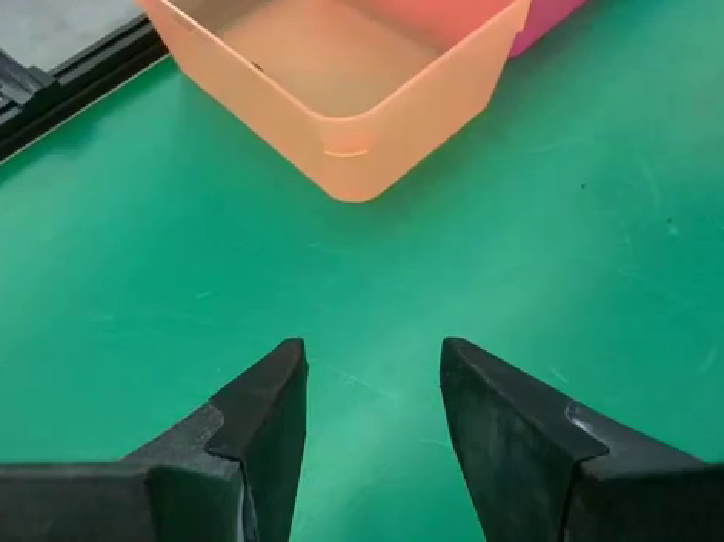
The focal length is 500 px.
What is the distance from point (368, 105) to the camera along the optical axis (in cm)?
29.7

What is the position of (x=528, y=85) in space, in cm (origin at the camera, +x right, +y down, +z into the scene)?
(9.6, -10.9, 29.8)

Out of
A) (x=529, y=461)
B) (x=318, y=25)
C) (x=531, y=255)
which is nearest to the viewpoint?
(x=529, y=461)

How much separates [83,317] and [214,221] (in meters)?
0.083

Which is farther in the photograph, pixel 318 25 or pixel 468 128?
pixel 318 25

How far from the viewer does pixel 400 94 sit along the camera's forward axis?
0.203 m

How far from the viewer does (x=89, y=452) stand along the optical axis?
21.3cm

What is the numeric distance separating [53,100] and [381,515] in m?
0.309

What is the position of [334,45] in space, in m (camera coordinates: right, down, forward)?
(-0.018, -0.147, 0.323)

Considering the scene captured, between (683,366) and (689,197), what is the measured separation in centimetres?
9.0

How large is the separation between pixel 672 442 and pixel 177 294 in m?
0.228

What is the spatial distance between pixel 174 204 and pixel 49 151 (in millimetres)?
102

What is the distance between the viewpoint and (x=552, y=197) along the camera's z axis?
0.260 meters

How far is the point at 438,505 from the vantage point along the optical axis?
0.196 meters

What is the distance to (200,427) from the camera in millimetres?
66

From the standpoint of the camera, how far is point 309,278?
0.247m

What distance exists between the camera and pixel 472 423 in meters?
0.089

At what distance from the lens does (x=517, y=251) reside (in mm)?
247

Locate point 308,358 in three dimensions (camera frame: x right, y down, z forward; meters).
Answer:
(-0.025, 0.040, 0.227)

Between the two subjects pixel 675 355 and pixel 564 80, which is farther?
pixel 564 80

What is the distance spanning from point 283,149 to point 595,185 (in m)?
0.165

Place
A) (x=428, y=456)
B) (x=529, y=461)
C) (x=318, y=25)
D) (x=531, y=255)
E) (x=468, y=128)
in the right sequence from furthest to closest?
(x=318, y=25) → (x=468, y=128) → (x=531, y=255) → (x=428, y=456) → (x=529, y=461)
